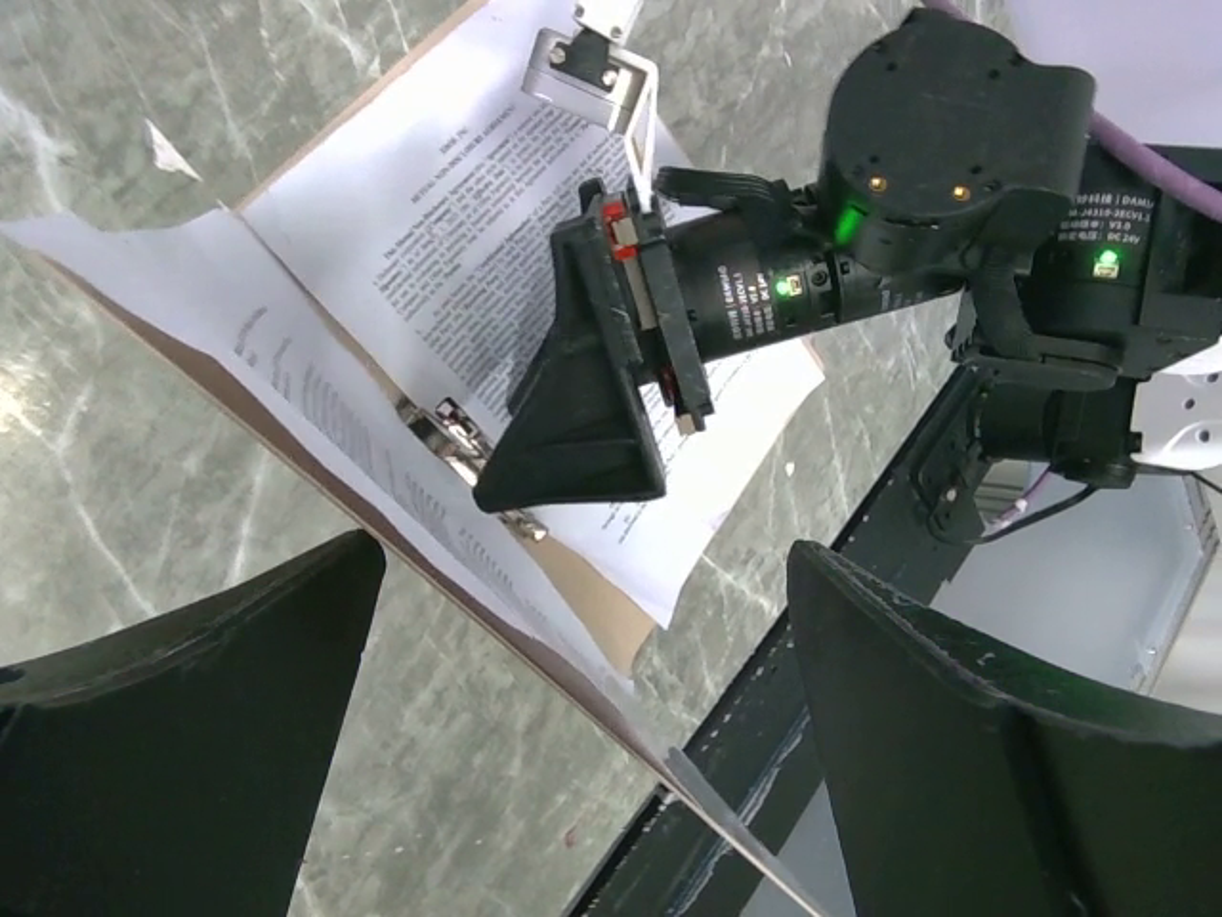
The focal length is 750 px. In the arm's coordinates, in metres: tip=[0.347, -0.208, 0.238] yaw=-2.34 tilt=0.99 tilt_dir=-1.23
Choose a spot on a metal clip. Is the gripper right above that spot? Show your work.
Metal clip: at (447, 428)
Spot straight below the gripper: (318, 482)
Error right in the picture ≈ 0.060 m
Error up in the picture ≈ 0.024 m
Picture right, in the arm's axes = (cos(yaw), sin(yaw)) = (cos(-2.34), sin(-2.34)) = (-0.696, -0.718)
Picture up, in the arm's axes = (-sin(yaw), cos(yaw)) = (0.718, -0.696)
Move = error right × picture right + error up × picture up = 0.060 × (-0.696, -0.718) + 0.024 × (0.718, -0.696) = (-0.025, -0.060) m
Target = tip + move = (0.347, -0.208) + (-0.025, -0.060) = (0.322, -0.268) m
Length of the move = √((-0.025)² + (-0.060)²) = 0.065 m
Lined up (within 0.02 m)? 0.065 ≥ 0.02, so no
